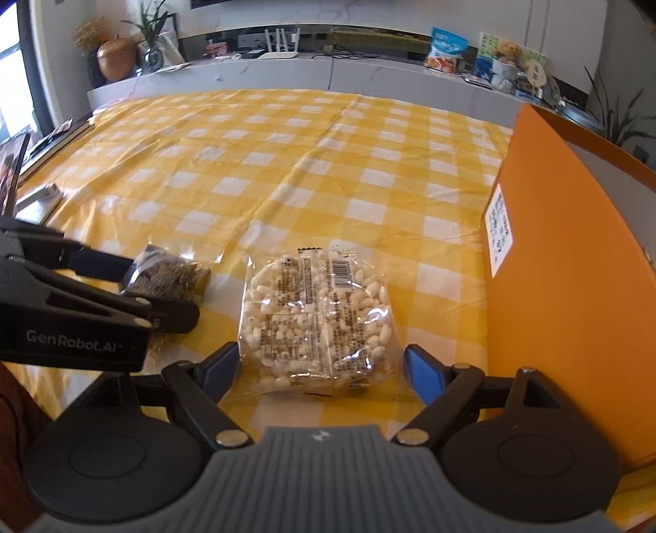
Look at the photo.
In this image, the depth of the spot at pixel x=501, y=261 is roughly 0.169 meters.
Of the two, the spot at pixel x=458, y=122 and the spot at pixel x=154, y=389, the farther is the spot at pixel x=458, y=122.
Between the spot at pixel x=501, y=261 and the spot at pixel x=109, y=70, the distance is 2.459 meters.
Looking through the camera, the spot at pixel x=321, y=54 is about 1.289 meters away.
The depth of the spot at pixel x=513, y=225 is 0.158 meters.
